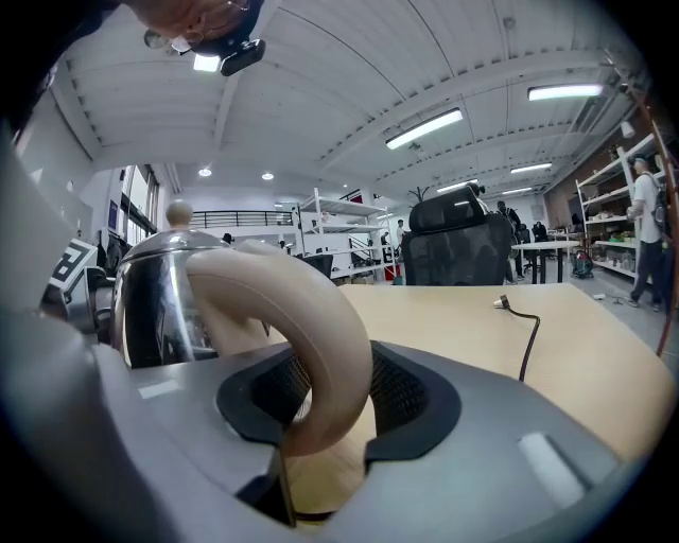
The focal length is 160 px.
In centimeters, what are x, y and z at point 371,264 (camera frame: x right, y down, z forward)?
(50.4, -5.5, 252.4)

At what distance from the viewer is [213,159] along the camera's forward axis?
1.251 meters

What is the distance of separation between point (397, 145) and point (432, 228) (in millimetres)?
1578

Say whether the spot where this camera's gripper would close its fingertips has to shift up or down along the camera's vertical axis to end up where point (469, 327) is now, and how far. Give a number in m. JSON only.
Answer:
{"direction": "down", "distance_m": 0.032}

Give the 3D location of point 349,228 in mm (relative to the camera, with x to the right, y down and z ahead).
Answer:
(124, -522, 2081)

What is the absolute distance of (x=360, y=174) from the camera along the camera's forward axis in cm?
258.6

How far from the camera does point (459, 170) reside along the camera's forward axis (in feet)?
7.940

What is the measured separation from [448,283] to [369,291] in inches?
9.96

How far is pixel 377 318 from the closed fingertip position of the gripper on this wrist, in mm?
209

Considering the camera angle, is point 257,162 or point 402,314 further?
point 257,162

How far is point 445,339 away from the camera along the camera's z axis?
0.178m

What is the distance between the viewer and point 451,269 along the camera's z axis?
437mm

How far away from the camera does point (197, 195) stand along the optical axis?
12.010ft

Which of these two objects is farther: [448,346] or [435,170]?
[435,170]

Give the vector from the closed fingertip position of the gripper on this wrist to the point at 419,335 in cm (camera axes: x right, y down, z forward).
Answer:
(12.0, 4.3, 9.8)

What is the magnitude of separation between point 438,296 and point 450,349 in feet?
0.673

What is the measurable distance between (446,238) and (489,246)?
132 millimetres

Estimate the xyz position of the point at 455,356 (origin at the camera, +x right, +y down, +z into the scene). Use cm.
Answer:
(12.8, 9.8, 14.2)

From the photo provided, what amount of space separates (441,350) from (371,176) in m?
3.137

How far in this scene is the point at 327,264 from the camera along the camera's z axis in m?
1.398

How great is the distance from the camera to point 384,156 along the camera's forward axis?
206.5 centimetres

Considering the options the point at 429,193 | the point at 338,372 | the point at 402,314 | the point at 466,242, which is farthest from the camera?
the point at 429,193

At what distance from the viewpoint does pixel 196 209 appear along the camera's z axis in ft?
12.164

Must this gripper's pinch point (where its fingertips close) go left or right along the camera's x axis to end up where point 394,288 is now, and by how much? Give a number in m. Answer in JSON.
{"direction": "right", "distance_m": 0.177}

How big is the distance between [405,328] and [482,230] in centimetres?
36.6

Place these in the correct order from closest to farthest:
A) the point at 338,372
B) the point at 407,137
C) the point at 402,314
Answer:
the point at 338,372 < the point at 402,314 < the point at 407,137
